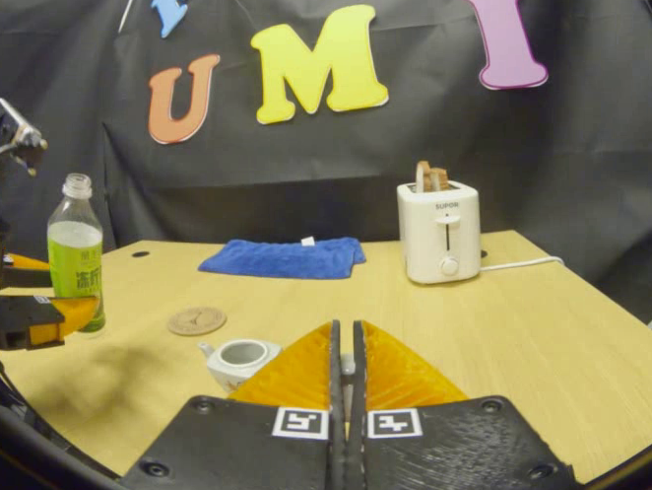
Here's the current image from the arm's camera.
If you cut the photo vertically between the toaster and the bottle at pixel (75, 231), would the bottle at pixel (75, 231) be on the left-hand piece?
yes
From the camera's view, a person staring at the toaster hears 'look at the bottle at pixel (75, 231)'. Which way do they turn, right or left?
left
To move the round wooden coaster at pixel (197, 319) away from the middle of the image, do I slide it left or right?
left
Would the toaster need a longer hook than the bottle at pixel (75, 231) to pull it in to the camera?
yes
